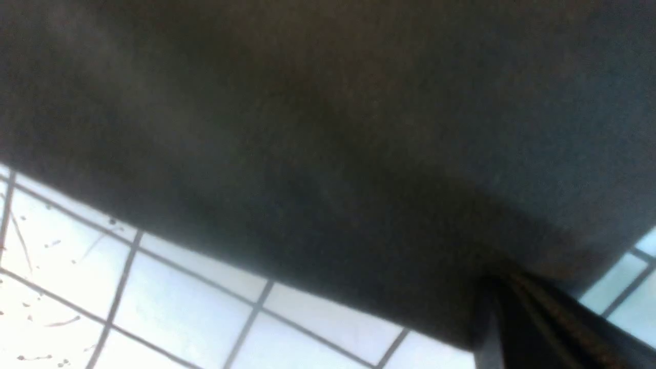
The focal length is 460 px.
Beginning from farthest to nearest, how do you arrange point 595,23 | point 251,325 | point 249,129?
1. point 251,325
2. point 249,129
3. point 595,23

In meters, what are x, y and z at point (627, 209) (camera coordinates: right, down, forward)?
(0.069, 0.004, 0.112)

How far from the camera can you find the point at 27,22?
0.120 meters

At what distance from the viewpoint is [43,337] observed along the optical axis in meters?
0.171

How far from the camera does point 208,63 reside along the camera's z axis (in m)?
0.116

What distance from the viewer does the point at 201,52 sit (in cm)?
11.5

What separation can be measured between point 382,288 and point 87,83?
3.80 inches

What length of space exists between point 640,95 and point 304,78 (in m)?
0.076

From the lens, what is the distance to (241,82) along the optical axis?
116 mm

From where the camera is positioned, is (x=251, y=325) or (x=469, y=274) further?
(x=251, y=325)

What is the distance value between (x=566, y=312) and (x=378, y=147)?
0.180ft

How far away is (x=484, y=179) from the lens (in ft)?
0.377

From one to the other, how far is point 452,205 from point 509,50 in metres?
0.039

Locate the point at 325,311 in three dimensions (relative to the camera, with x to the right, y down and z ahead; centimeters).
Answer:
(-0.4, 3.7, 14.4)

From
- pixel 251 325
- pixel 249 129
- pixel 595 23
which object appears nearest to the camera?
pixel 595 23

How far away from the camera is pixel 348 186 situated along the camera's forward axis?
0.121 m

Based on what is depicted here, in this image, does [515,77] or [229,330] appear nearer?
[515,77]

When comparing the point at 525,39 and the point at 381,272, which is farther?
the point at 381,272

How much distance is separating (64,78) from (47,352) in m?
0.108

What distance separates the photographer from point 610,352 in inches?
3.01

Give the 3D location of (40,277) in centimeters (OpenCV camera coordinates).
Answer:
(-10.1, 2.9, 15.8)

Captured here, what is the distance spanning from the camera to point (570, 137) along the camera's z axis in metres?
0.108

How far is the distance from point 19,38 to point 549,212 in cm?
14.4
